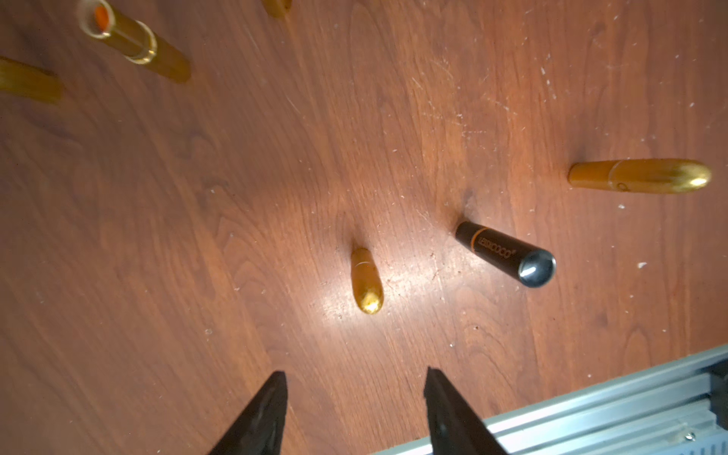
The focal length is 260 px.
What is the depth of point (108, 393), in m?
0.228
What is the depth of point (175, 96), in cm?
17.8
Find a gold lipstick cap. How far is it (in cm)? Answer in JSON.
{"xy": [610, 177], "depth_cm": 17.0}
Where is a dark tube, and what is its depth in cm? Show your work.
Location: (521, 259)
Endpoints: (498, 268), (511, 237)
Size in the image = √((511 − 498)² + (268 − 237)²) = 34 px
Physical size ≈ 1.9 cm
Depth = focal length × physical size / size in the image = 260 × 1.9 / 34 = 14.5 cm
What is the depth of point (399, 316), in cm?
22.2
